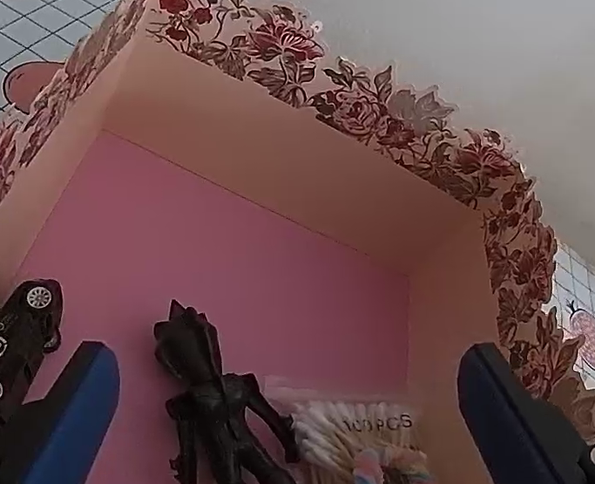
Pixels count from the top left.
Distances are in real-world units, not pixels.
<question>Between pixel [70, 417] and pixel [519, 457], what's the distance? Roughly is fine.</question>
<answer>Around 8 cm.</answer>
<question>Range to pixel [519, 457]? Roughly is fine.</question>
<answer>Around 8 cm.</answer>
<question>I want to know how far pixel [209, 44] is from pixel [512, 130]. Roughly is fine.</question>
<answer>Around 38 cm.</answer>
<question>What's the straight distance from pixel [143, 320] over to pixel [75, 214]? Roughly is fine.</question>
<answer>Around 7 cm.</answer>
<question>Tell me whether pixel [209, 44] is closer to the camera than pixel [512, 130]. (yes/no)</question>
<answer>Yes.</answer>
